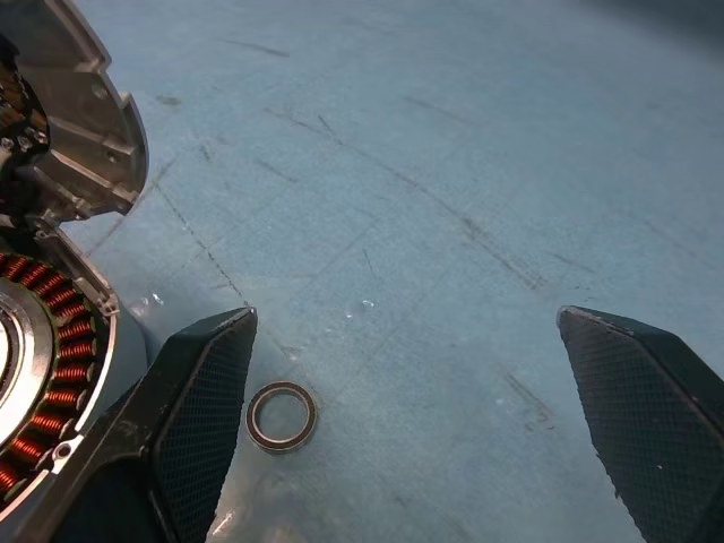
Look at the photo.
1. Compute the depth of the spot at pixel [233, 70] in camera coordinates.
0.237 metres
2. What's the distance from my viewpoint to the spot at pixel [274, 361]?
0.144 metres
3. What's the range from the camera to the spot at pixel [84, 309]?
0.118 metres
4. The spot at pixel [450, 235] — depth?
0.184 metres
5. Where along the depth axis is the spot at pixel [692, 130], counting from the camera?
0.250 metres
6. i need the depth for the spot at pixel [609, 341]
0.083 metres
